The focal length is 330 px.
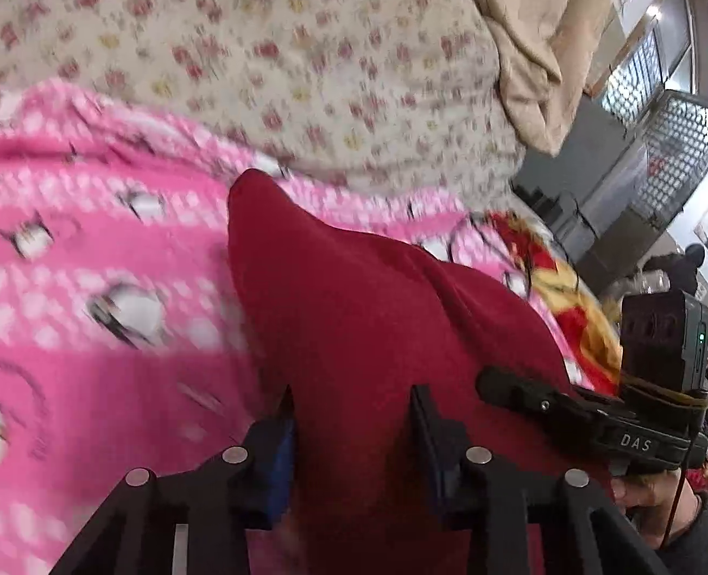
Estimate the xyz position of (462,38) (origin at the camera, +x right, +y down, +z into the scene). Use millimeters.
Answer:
(192, -454, 457)

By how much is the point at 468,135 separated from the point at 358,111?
253 mm

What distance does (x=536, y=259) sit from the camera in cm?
48.7

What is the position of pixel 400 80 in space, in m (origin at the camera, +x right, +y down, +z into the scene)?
(0.073, -0.338, 0.465)

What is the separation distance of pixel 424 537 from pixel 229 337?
5.61 inches

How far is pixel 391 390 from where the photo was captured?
0.390 feet

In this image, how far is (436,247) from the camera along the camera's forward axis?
1.437 feet

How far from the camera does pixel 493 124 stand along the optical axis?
60.1cm

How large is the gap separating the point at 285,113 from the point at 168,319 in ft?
0.983

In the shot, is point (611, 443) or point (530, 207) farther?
point (530, 207)

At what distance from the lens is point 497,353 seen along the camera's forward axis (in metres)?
0.176

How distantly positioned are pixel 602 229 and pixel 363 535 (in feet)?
4.733

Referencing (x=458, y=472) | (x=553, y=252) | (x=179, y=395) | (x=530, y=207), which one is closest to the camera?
(x=458, y=472)

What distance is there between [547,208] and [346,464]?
833 millimetres

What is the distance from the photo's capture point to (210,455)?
12.2 centimetres

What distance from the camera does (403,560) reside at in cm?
9.1

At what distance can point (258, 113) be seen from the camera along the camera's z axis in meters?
0.338

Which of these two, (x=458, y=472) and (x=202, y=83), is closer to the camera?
(x=458, y=472)

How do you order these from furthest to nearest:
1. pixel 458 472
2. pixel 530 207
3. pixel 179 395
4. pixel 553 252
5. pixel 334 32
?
1. pixel 530 207
2. pixel 553 252
3. pixel 334 32
4. pixel 179 395
5. pixel 458 472

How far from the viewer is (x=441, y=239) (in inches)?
17.60

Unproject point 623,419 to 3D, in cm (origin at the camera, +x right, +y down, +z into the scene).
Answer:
(14.3, 6.7, 12.3)

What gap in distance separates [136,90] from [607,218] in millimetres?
1425

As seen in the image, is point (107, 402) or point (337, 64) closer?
point (107, 402)
